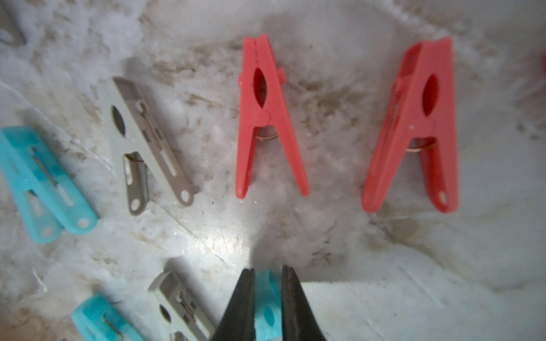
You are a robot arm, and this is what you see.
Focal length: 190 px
Report the distance the teal clothespin @ (54, 207) lies ahead of the fingertips along the gripper's heading. (Unit: cm)
Answer: 1.1 cm.
Give me the in-plane correction for aiming the gripper at the teal clothespin @ (54, 207). (Unit: cm)
Answer: Left: 10.4 cm, up: 3.2 cm.
